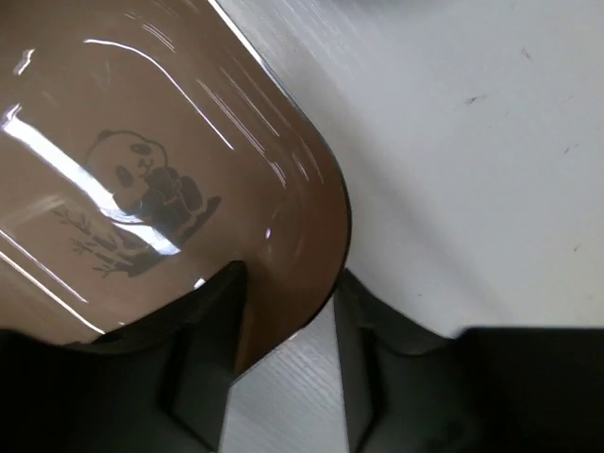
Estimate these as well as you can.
Operator: Please estimate how far point (114, 58) lies from the tan-pink plate at pixel (141, 142).
Robot: 29 mm
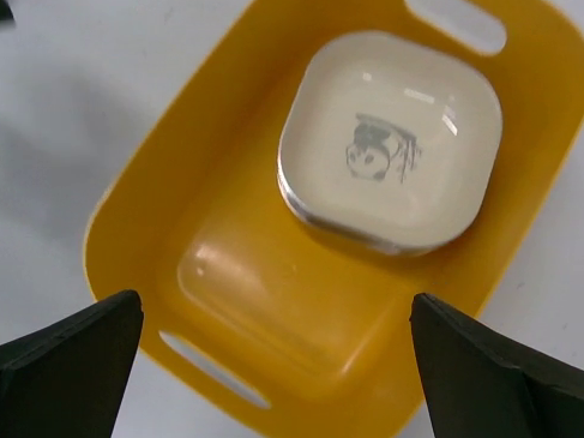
Operator: Please estimate how far the cream plate at pixel (390, 138) lies from point (217, 274).
Robot: 168 mm
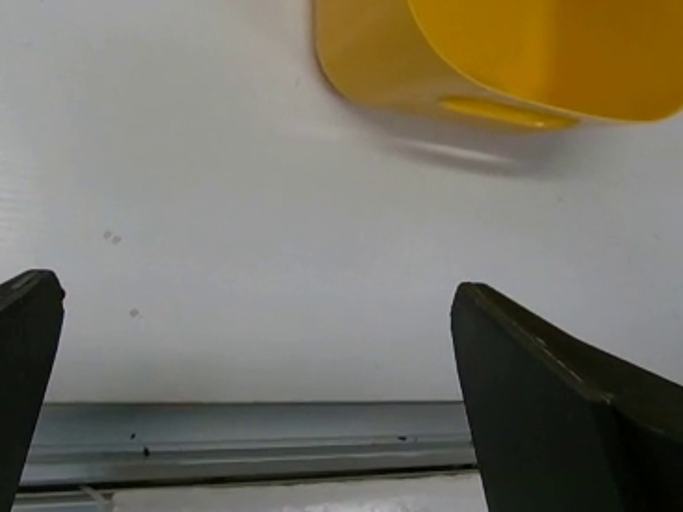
Operator: Please estimate how far point (596, 175) lies from point (544, 38).
Robot: 105 mm
